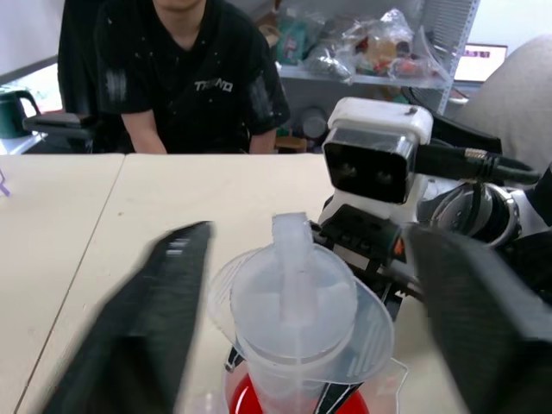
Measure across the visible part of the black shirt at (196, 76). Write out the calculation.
True size: about 46.1 cm
Endpoints: (98, 76), (278, 76)
Size in the image = 278 - 98 = 180 px
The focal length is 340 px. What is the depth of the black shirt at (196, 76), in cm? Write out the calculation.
Distance = focal length * true size / size in the image = 340 * 46.1 / 180 = 87.1 cm
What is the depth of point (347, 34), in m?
1.360
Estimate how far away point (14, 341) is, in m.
0.289
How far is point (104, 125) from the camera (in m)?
0.977
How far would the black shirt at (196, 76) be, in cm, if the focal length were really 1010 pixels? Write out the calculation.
Distance = focal length * true size / size in the image = 1010 * 46.1 / 180 = 258.7 cm
